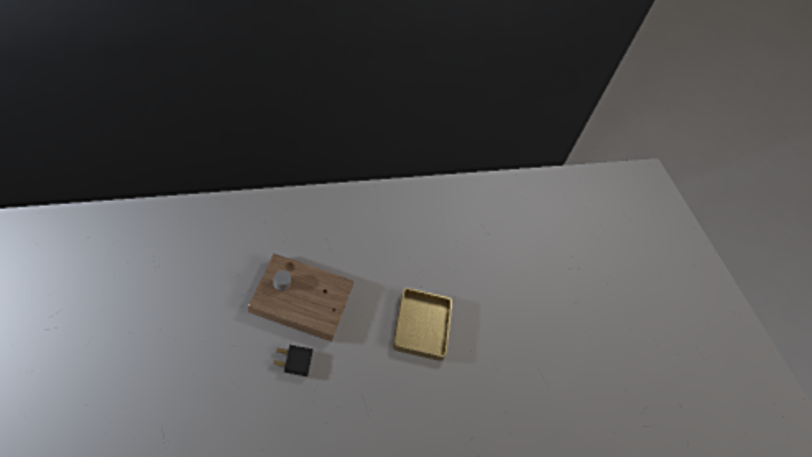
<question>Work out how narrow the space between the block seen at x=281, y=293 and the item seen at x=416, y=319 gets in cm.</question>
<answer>8.7 centimeters</answer>
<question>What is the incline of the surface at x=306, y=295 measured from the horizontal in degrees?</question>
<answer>0°</answer>
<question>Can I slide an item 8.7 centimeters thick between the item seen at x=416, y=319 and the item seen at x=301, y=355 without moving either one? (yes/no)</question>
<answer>yes</answer>
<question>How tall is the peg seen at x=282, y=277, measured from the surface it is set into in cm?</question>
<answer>1.9 centimeters</answer>
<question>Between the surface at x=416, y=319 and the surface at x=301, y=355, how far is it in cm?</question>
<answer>21.2 centimeters</answer>
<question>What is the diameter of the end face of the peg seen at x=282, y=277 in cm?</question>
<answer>2.8 centimeters</answer>
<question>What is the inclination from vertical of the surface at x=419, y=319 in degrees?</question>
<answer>90°</answer>
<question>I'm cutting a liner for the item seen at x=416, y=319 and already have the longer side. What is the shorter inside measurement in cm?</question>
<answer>8.1 centimeters</answer>
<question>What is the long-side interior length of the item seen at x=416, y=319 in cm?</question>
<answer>11.0 centimeters</answer>
